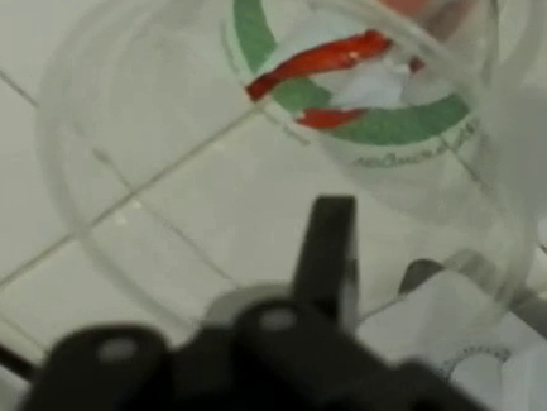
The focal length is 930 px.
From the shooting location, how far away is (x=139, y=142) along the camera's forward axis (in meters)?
0.326

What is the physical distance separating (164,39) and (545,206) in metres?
0.131

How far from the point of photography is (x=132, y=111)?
317 mm

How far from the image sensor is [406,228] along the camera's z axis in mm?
314

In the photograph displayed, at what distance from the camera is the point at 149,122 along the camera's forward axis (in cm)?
31.8

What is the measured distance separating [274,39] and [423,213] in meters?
0.110

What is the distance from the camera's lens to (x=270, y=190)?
322mm

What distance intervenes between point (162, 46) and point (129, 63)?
0.015 m

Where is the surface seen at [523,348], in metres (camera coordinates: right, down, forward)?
(0.075, 0.043, 0.274)

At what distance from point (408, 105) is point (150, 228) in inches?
6.44

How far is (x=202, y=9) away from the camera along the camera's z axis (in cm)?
28.2

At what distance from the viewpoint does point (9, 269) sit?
393mm

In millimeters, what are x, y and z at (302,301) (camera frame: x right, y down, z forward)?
(4, 13, 124)

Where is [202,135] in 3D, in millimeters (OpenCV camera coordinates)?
(-23, -23, 315)

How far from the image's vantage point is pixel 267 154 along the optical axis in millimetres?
311

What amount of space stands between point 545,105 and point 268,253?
12.2 centimetres

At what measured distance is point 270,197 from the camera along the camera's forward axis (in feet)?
1.062

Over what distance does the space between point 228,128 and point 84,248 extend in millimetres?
93
